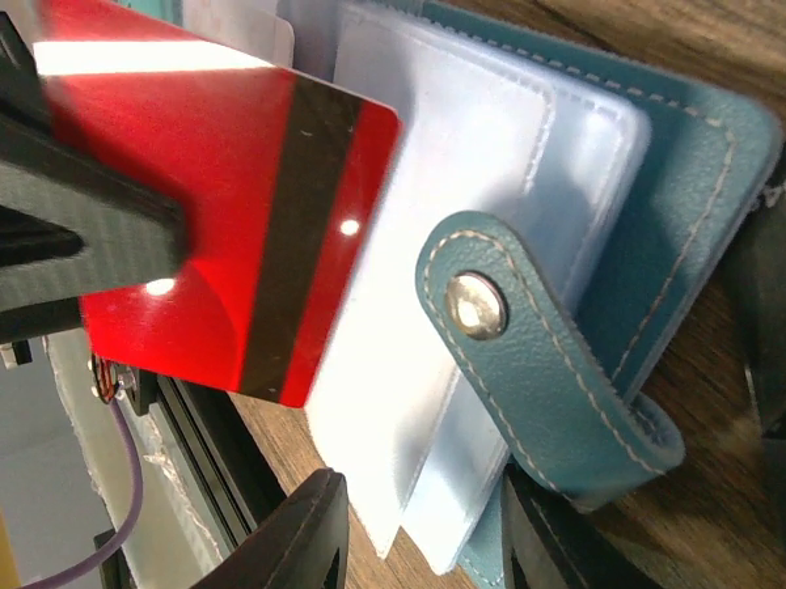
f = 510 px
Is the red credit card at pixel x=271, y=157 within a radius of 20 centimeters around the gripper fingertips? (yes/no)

yes

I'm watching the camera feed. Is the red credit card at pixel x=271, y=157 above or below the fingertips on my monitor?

above

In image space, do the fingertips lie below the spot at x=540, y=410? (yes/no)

yes

